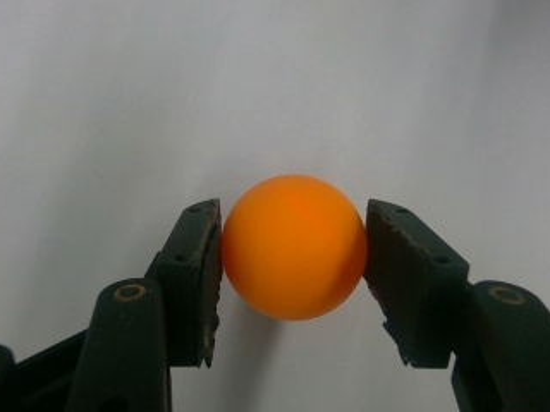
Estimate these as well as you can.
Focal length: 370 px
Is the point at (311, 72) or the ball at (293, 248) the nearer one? ball at (293, 248)
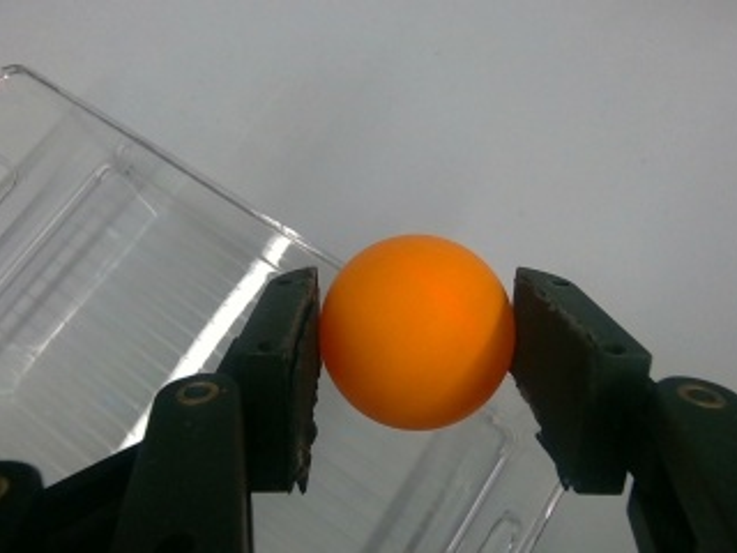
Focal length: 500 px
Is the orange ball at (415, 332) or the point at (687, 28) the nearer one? orange ball at (415, 332)
